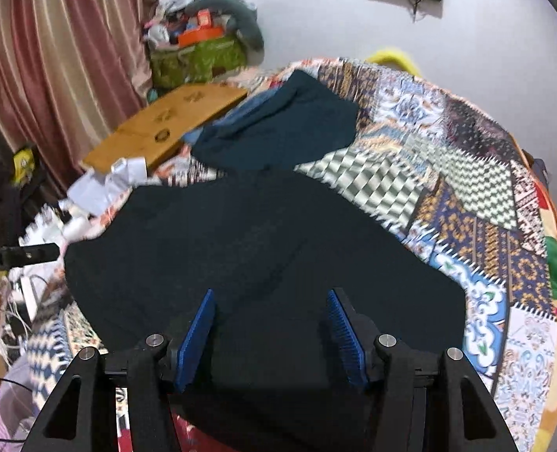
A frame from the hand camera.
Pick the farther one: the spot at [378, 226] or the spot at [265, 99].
The spot at [265, 99].
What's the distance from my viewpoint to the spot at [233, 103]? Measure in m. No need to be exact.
0.68 m.
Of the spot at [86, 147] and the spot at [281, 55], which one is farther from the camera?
The spot at [281, 55].
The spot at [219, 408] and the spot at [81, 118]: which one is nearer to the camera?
The spot at [219, 408].
